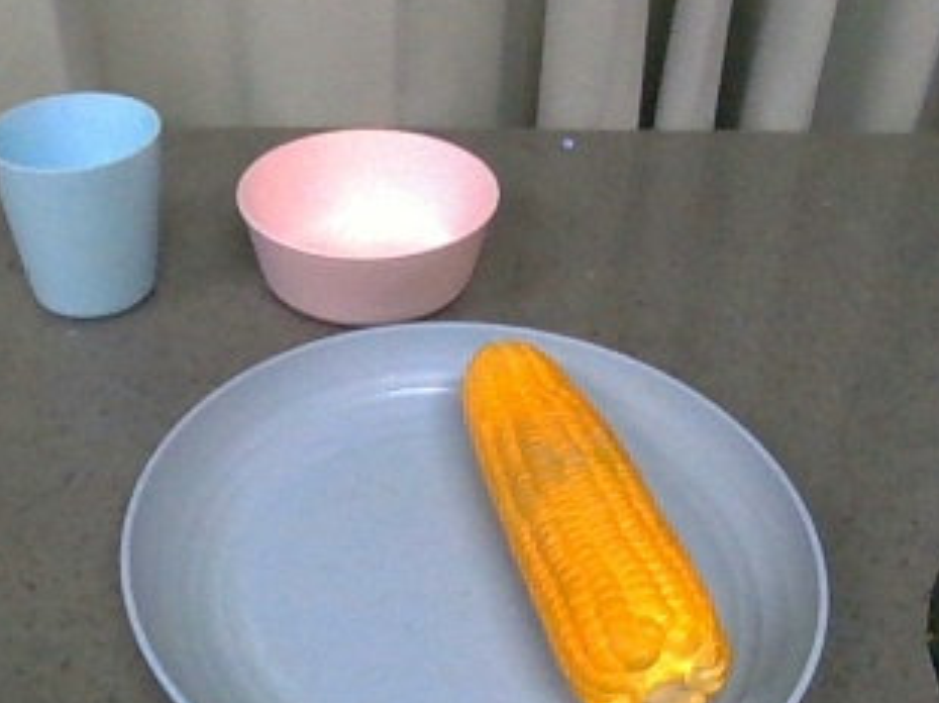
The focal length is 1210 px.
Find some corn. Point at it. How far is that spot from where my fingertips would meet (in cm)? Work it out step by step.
Where the fingertips would meet: at (422, 588), depth ~ 10.0 cm
Corn: at (589, 522), depth ~ 36.6 cm
Ahead = object depth - fingertip depth = 36.6 - 10.0 = 26.6 cm
Right of the fingertips ~ 7.1 cm
Down from the fingertips ~ 4.0 cm
Total distance = sqrt(ahead**2 + right**2 + down**2) = sqrt(26.6**2 + 7.1**2 + 4.0**2) = 27.8 cm
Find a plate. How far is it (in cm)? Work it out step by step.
Position in the image: (331, 580)
Edge pixels: (122, 584), (828, 584)
Size in pixels = 828 - 122 = 706 px
Physical size ~ 22.1 cm
Distance from the camera = focal length * physical size / size in pixels = 1210 * 22.1 / 706 = 37.9 cm
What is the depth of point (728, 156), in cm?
68.5
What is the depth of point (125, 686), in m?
0.38
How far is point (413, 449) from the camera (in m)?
0.46
